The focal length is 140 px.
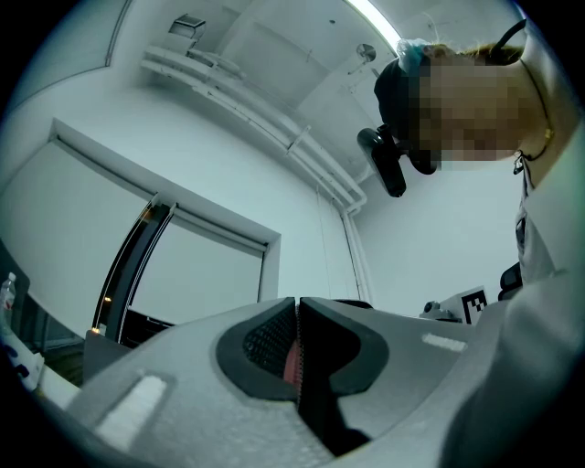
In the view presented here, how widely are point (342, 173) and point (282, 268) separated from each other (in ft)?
4.556

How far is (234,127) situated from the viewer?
1.264m

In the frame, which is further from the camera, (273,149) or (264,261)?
(273,149)

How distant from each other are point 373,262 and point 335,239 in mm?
642

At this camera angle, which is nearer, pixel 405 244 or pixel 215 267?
pixel 215 267

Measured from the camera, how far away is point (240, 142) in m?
1.199

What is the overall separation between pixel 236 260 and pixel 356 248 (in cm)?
147.8

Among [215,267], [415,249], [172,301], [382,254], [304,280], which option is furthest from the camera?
[382,254]

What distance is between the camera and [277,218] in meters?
1.019

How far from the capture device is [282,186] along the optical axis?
1.300 metres

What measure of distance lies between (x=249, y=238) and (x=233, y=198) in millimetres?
297

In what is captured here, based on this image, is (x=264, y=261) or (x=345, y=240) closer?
(x=264, y=261)

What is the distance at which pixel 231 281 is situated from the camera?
30.12 inches

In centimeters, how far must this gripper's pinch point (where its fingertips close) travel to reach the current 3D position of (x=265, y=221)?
84.3

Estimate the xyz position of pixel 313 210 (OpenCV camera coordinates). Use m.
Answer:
(0.232, -0.236, 1.498)

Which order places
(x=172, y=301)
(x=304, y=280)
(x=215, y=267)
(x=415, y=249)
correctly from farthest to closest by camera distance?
(x=415, y=249) > (x=304, y=280) > (x=215, y=267) > (x=172, y=301)

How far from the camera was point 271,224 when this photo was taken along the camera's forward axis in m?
0.953

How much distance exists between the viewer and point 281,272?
81.1 cm

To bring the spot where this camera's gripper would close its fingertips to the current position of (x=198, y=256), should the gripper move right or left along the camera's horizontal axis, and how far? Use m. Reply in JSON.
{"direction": "left", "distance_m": 0.547}

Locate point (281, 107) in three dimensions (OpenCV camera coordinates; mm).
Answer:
(-159, -1695, 1495)

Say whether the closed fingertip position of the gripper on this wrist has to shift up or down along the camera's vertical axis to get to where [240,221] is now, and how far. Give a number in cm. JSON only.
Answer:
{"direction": "up", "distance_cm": 12.0}

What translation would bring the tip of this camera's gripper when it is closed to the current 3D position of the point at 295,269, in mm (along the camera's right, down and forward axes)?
(11, 194, 790)

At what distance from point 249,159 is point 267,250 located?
846 millimetres

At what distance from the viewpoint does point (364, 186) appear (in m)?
2.249

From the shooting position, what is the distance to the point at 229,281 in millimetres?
755

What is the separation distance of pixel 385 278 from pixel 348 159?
6.342 feet

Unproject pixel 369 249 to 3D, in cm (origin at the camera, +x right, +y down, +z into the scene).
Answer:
(103.7, 23.0, 171.9)
